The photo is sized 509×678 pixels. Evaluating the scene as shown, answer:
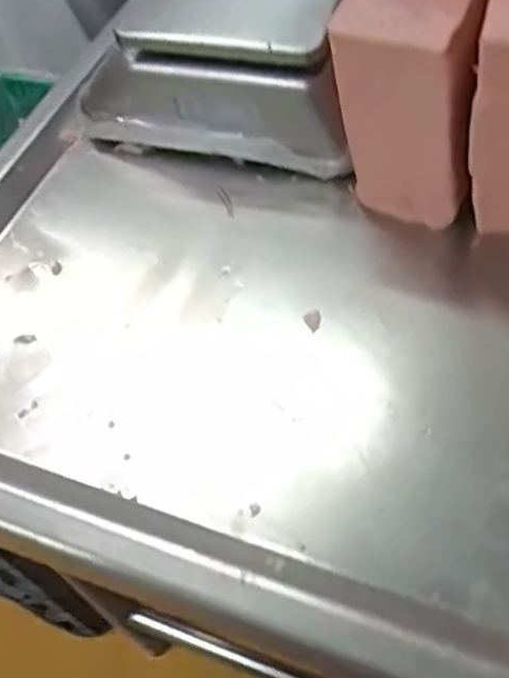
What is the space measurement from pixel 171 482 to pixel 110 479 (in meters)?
0.045

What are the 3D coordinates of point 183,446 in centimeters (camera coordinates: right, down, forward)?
(-5.1, 7.9, 54.1)

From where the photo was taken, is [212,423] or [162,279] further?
[162,279]

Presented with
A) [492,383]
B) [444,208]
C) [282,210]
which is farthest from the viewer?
[282,210]

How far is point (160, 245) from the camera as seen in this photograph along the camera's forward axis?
0.661 meters

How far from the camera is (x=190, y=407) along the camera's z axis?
559mm

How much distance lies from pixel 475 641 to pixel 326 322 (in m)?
0.262

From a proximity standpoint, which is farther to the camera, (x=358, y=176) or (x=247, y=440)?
(x=358, y=176)

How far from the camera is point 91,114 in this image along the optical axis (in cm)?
72.9

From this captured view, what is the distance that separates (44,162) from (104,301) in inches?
7.78

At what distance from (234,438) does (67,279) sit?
22.9 cm

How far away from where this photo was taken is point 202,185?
70.4cm

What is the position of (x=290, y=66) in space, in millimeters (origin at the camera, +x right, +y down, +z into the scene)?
(30, -231, 607)

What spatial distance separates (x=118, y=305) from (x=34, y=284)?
0.085 meters

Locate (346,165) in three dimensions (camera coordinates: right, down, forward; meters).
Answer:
(0.085, -0.161, 0.667)

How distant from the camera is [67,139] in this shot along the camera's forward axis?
76.0 cm

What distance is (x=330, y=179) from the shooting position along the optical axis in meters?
0.691

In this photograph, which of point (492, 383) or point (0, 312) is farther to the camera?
point (0, 312)

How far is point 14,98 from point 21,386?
62.5cm

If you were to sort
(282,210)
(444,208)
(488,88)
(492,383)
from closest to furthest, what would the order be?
(488,88)
(492,383)
(444,208)
(282,210)

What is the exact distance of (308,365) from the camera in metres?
0.566

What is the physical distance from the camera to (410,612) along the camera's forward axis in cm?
43.6

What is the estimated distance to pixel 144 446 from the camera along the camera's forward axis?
55.1 cm
